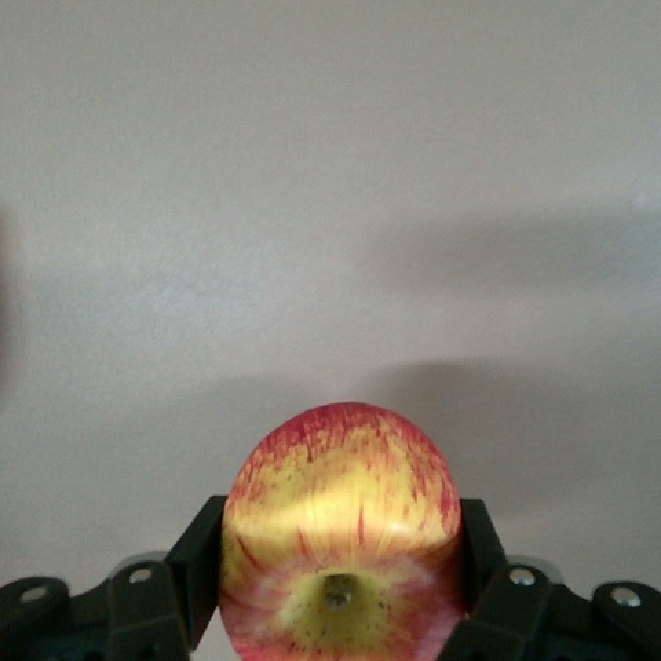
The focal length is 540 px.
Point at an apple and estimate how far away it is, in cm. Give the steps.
Location: (342, 551)
Edges: (222, 531), (460, 531)
Size in pixels = 460 - 222 = 238 px
Real size: about 6.0 cm
Distance from the camera = focal length * real size / size in pixels = 540 * 6.0 / 238 = 13.6 cm
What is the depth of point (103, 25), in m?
0.232
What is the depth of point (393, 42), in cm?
22.6
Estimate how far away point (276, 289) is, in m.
0.240
